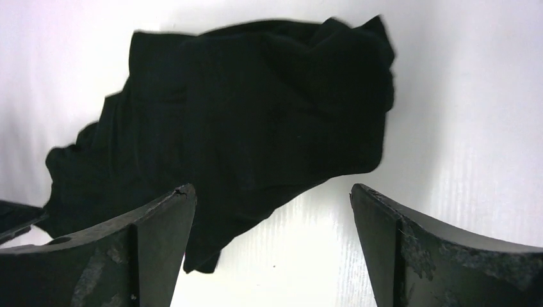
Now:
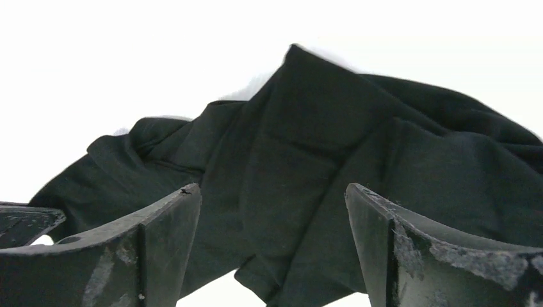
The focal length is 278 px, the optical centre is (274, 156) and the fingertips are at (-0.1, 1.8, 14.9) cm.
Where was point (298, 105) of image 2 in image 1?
[153, 71]
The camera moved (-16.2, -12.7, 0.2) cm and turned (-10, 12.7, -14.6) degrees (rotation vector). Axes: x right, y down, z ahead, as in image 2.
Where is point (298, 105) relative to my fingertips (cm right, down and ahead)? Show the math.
In image 1: (153, 71)
Lens distortion: small
With the camera's turn undone = (153, 71) rotated by (10, -12.7, 14.6) degrees = (95, -45)
Parallax in x = 95 - 298 = -203 px
Pixels from centre = 95 - 274 = -179 px
Depth = (focal length * move right - pixels from centre * move ahead) / parallax = (278 * (-16.2) - (-179) * 0.2) / (-203) = (-4503.6 - (-35.8)) / (-203) = -4467.8 / (-203) = 22.0 cm
Right of the camera = (x - centre x) * depth / focal length = (298 - 274) * 22.0 / 278 = 1.9 cm
Down from the camera = (y - centre y) * depth / focal length = (105 - 156) * 22.0 / 278 = -4.0 cm
From the fingertips = (right, down, depth) - fingertips = (1.9, -4.0, 22.0) - (-0.1, 1.8, 14.9) = (2.0, -5.8, 7.1) cm
Between the fingers? no
